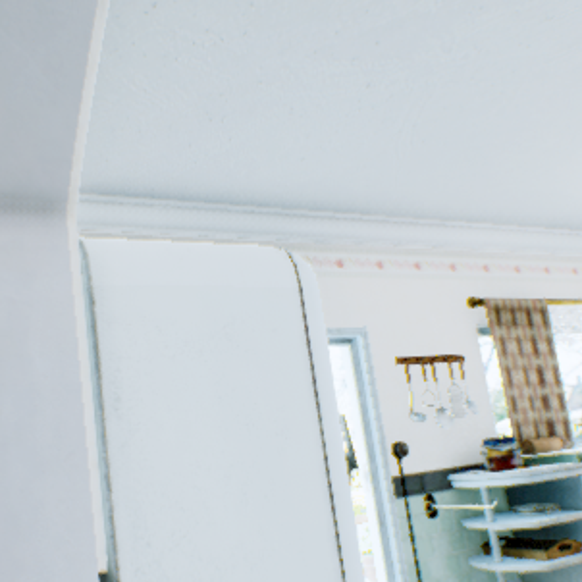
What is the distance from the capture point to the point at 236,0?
2.70 m

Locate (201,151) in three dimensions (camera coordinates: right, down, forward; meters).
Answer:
(-0.56, -0.81, 3.78)

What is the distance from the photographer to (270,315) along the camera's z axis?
1903mm

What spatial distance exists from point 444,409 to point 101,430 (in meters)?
4.09

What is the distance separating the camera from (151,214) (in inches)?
169

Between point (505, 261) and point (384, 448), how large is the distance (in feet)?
7.75

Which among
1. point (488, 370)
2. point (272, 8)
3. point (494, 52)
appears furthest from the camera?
point (488, 370)

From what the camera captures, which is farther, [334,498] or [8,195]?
[334,498]

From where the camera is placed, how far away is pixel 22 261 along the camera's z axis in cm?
147

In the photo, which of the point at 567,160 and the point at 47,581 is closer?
the point at 47,581

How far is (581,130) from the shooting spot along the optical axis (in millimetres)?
4439

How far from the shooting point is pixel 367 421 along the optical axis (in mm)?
4824

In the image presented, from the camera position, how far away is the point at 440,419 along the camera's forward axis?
5.11 m

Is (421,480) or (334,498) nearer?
(334,498)

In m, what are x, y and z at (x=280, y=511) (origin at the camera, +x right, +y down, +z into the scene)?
(-0.04, 0.64, 1.71)

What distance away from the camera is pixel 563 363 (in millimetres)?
75346

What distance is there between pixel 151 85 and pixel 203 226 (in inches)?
58.9

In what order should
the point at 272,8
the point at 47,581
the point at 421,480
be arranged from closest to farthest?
the point at 47,581, the point at 272,8, the point at 421,480

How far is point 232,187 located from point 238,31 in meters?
1.52

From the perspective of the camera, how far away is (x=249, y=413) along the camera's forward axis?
69.4 inches

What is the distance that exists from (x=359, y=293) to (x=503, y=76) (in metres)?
1.96

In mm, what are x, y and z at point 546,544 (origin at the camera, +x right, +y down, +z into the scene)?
(1934, 1970, 4799)

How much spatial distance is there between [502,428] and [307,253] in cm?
2358
